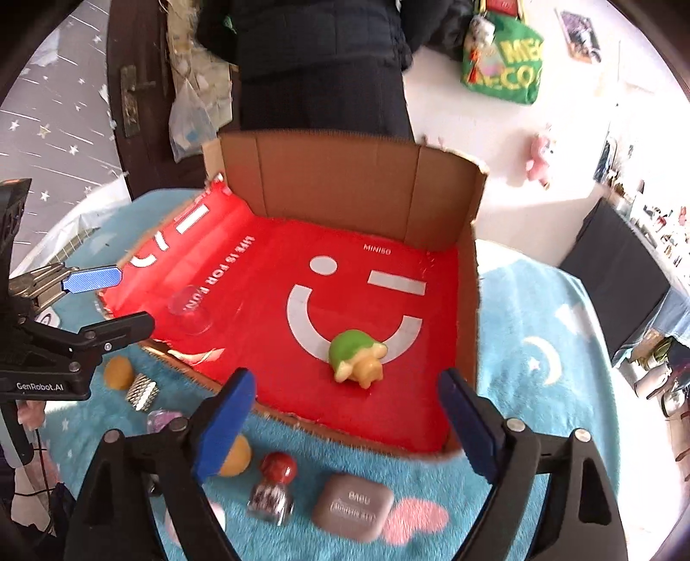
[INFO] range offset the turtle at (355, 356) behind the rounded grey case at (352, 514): 65 millimetres.
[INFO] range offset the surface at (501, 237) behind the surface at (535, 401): 1027 millimetres.
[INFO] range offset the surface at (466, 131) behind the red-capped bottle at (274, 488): 763 millimetres.
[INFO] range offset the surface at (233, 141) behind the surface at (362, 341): 94 millimetres.
